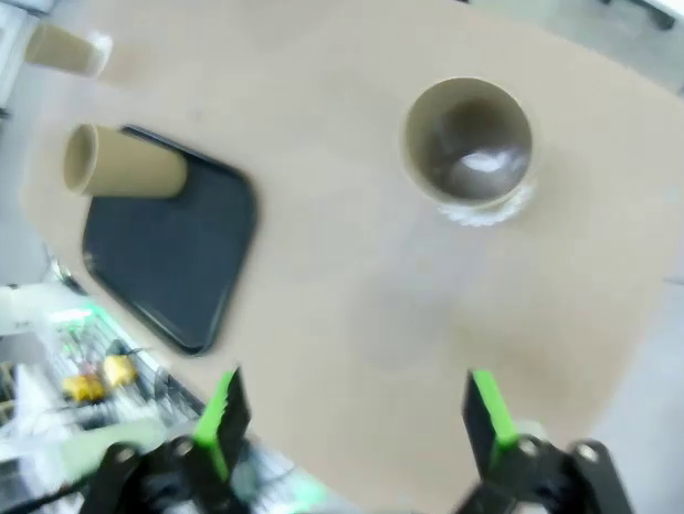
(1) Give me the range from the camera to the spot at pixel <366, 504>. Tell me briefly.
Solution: Close to 418 mm.
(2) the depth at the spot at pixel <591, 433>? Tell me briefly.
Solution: Around 324 mm.
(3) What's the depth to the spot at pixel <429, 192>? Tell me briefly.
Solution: Roughly 240 mm.
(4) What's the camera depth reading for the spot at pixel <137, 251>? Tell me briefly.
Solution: Roughly 552 mm from the viewpoint.
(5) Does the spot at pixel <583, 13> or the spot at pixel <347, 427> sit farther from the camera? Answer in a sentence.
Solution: The spot at pixel <583, 13> is more distant.
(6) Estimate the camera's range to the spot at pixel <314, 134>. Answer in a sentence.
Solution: It's about 438 mm away.
